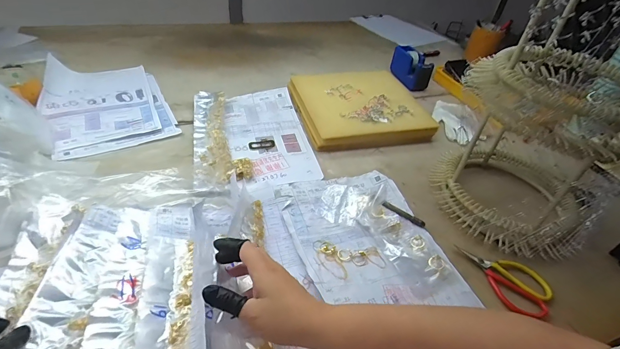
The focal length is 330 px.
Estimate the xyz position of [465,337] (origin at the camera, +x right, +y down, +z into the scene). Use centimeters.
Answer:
(12.9, 13.5, 27.3)

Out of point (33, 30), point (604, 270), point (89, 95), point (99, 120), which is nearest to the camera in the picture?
point (604, 270)

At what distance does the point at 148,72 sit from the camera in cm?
81.8

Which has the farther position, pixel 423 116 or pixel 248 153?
pixel 423 116

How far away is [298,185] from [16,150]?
42.8 cm

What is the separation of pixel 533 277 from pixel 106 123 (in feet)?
2.494

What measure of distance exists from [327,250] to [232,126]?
342mm

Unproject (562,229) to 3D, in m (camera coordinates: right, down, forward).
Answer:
(0.349, 0.076, 0.456)

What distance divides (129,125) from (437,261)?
23.16 inches

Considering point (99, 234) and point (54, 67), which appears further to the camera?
point (54, 67)

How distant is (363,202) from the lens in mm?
508

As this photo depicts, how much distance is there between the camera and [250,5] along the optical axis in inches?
75.78

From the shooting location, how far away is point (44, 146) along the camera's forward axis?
1.785ft

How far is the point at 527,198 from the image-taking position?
62.0 centimetres

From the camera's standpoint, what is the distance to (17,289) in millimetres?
363

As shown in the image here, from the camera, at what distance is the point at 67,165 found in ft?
1.714

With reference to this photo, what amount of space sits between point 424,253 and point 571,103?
24.7 cm

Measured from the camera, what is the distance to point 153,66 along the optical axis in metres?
0.847

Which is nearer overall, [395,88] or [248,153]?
[248,153]

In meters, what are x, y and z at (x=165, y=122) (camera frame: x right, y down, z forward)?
(-0.283, -0.102, 0.647)

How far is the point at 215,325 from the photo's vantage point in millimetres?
335

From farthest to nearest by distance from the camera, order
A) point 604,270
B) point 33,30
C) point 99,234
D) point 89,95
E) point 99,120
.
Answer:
point 33,30 > point 89,95 > point 99,120 > point 604,270 > point 99,234

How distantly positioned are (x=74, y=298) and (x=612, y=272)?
0.715 metres
